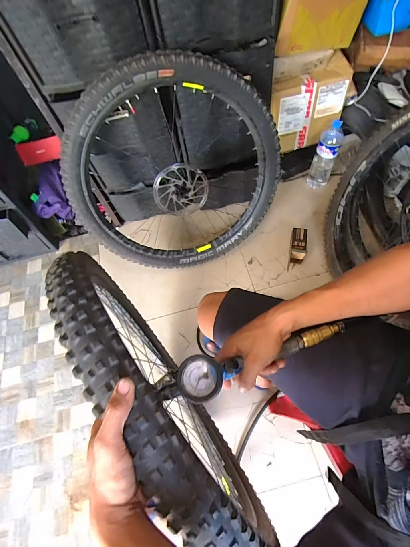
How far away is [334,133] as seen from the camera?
106.0 centimetres

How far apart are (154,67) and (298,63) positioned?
0.521m

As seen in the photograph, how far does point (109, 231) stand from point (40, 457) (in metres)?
0.760

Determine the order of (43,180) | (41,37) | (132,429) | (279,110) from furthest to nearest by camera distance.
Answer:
(43,180), (279,110), (41,37), (132,429)

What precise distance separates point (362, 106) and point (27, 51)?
106.5 centimetres

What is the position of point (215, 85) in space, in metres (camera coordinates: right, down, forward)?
(0.029, -0.507, 0.748)

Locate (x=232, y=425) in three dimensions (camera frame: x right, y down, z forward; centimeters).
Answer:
(8.5, 47.0, 87.3)

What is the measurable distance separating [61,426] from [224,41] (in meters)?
1.269

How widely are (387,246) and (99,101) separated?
106.6cm

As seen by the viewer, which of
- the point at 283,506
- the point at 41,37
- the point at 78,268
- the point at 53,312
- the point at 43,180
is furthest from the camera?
the point at 43,180

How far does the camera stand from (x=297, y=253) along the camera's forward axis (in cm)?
106.5

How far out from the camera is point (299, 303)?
1.297 ft

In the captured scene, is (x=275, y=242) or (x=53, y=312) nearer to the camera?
(x=53, y=312)

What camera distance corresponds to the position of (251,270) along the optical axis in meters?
1.134

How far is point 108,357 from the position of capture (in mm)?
324

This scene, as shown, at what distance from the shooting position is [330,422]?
1.498 feet

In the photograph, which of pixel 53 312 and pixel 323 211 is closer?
pixel 53 312

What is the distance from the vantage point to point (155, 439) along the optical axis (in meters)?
0.297

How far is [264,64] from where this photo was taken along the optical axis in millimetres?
810

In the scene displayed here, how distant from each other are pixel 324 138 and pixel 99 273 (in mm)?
984

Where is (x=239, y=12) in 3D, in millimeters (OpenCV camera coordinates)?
(92, -693, 731)

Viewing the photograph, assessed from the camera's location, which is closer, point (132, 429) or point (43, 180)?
point (132, 429)

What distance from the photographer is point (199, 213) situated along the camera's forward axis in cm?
108.9
